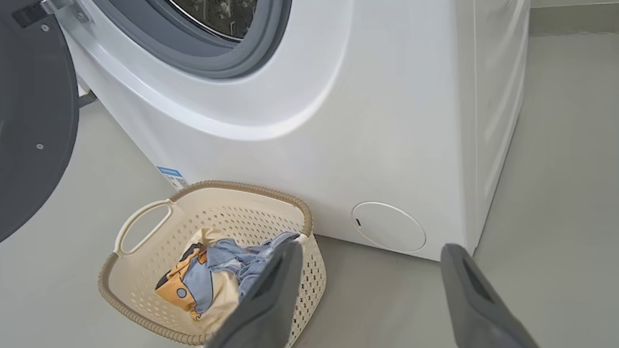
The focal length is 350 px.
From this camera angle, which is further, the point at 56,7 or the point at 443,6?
the point at 56,7

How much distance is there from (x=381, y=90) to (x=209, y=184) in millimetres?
362

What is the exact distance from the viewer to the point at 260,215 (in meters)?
0.551

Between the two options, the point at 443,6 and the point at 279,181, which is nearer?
the point at 443,6

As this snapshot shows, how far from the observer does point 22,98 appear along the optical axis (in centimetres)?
47.0

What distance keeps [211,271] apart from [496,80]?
1.397 ft

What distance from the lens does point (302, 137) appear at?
405 millimetres

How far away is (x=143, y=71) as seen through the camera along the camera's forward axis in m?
0.518

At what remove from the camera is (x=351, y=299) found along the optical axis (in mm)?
471

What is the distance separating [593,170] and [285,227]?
474mm

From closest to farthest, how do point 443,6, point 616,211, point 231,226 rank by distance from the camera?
point 443,6 < point 616,211 < point 231,226

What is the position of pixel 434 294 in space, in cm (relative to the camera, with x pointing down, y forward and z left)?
(15.6, 42.8, -16.0)

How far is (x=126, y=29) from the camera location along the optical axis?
478 millimetres

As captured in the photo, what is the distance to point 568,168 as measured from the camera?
0.494 metres

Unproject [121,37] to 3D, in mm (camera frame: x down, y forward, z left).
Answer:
(-176, 495, 240)

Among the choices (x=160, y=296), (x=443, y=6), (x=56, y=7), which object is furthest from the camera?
(x=160, y=296)

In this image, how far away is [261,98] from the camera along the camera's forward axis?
0.424m

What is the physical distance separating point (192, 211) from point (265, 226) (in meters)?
0.124

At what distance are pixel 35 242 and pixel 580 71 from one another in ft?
4.228

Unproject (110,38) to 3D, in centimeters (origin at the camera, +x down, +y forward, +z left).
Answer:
(-17.9, 50.7, 26.0)

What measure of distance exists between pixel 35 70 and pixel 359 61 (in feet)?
1.366

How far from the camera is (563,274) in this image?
382mm
